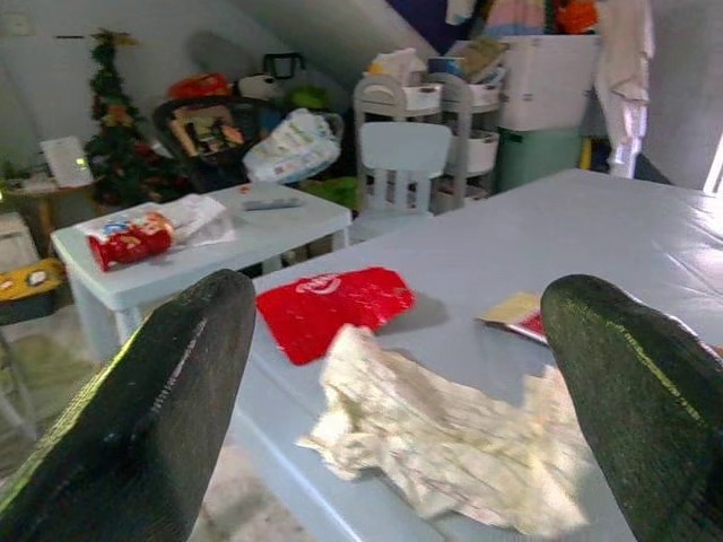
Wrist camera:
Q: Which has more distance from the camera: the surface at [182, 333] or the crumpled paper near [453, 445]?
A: the crumpled paper near [453, 445]
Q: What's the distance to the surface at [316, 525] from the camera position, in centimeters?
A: 23.3 centimeters
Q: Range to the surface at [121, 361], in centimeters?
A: 6.6 centimeters
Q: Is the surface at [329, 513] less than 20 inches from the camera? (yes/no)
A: yes
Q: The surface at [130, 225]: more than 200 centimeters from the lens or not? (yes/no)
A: no
